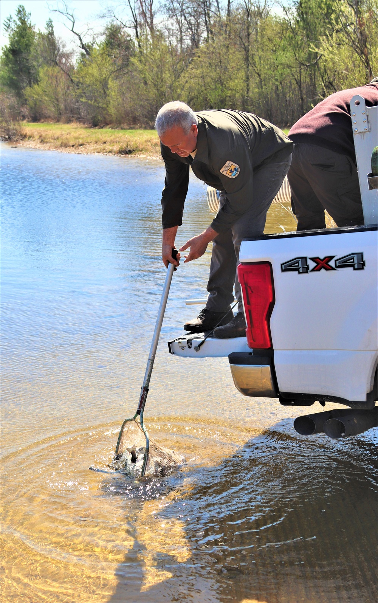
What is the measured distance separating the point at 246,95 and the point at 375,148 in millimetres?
37251

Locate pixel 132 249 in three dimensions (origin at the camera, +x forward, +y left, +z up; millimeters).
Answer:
(9109, 873, 811)

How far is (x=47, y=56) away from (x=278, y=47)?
38.7 m

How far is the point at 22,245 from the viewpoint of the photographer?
9484 millimetres

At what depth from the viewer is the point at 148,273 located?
299 inches

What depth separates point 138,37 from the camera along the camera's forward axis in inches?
1939

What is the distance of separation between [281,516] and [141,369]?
6.77ft

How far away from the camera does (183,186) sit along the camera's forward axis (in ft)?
13.1

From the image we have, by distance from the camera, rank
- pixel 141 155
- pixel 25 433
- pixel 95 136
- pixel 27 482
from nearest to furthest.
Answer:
1. pixel 27 482
2. pixel 25 433
3. pixel 141 155
4. pixel 95 136

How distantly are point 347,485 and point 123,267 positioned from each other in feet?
17.7

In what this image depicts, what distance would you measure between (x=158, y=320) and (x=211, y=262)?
0.87m

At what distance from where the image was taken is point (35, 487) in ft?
10.0

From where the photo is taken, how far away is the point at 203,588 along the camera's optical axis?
2.30m

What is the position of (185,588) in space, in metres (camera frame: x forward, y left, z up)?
(2.30, 0.02, -1.13)

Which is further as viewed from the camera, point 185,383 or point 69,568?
point 185,383

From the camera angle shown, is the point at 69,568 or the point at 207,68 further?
the point at 207,68

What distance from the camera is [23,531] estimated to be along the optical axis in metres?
2.70

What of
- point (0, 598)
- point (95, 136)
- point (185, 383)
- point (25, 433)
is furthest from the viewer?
point (95, 136)

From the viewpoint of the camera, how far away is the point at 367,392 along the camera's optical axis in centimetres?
248

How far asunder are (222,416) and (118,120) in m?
44.8

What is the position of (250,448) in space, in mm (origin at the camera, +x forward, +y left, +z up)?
(3408, -357, -854)

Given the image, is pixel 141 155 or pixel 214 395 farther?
pixel 141 155

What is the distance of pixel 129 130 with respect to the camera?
1597 inches
